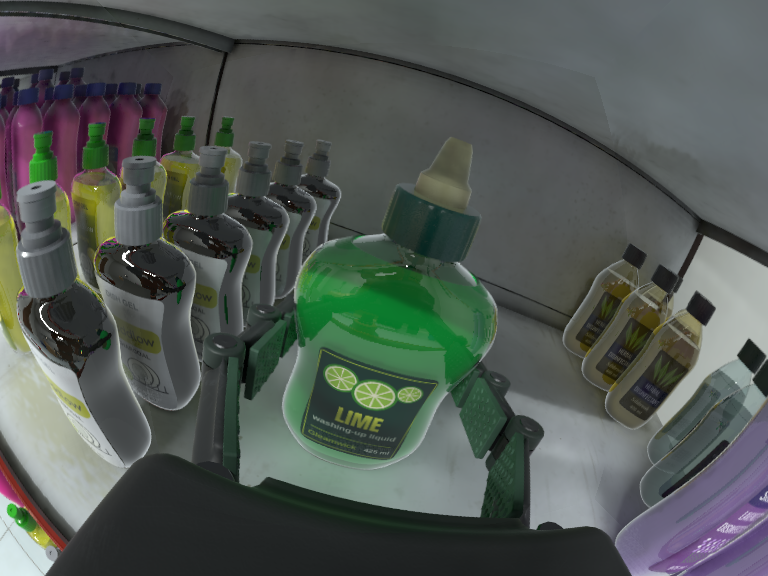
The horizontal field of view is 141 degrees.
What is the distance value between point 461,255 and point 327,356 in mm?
74

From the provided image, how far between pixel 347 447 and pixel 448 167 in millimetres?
158

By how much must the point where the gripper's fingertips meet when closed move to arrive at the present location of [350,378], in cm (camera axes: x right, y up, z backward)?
(-1.3, -0.8, 2.5)

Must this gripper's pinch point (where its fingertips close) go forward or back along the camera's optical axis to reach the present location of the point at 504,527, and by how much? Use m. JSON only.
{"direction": "back", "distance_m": 0.122}

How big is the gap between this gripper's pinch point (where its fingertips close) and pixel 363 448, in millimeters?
60

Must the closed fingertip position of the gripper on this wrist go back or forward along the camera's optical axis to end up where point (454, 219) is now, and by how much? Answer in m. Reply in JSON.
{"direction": "back", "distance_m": 0.060}

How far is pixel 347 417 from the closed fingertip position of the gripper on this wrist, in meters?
0.040

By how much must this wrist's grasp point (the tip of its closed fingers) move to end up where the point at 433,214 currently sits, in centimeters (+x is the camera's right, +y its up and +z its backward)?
(2.0, 6.1, 6.0)

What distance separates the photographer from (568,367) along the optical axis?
38.7 centimetres

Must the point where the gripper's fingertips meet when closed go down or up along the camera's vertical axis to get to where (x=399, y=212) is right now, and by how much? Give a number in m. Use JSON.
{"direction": "up", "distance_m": 0.063}

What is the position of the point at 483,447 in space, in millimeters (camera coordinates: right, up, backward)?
(42, -67, -115)

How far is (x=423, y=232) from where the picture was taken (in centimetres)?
10.9

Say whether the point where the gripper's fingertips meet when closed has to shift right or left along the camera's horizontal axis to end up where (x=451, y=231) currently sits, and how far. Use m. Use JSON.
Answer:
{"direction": "right", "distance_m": 0.027}

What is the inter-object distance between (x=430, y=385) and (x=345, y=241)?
0.076 m

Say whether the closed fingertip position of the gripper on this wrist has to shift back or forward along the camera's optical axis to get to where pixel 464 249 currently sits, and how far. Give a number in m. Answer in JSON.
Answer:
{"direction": "back", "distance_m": 0.050}

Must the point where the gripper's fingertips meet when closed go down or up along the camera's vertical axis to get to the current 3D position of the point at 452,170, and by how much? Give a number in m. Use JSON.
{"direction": "up", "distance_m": 0.078}

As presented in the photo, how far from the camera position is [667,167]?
248 mm

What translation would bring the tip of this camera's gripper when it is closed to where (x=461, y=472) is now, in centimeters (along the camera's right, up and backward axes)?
(6.3, -10.9, -4.2)

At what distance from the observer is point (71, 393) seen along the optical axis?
82 millimetres

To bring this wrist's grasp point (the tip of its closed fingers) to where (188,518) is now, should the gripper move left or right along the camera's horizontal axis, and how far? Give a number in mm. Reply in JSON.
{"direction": "left", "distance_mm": 22}
